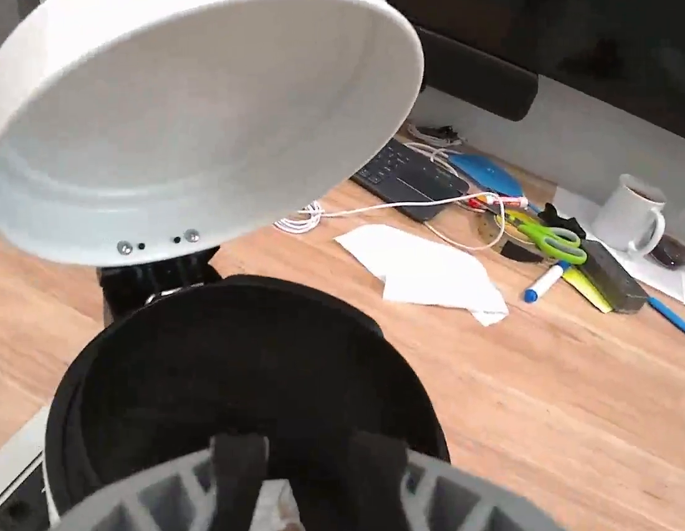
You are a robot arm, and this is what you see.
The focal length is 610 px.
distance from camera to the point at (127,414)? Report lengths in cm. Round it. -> 27 centimetres
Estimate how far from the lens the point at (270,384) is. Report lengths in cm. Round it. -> 31 centimetres
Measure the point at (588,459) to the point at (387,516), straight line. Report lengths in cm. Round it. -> 59 centimetres
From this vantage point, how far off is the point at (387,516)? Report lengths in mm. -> 96 millimetres
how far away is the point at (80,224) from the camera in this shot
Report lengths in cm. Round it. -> 27 centimetres
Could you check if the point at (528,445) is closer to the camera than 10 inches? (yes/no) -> no
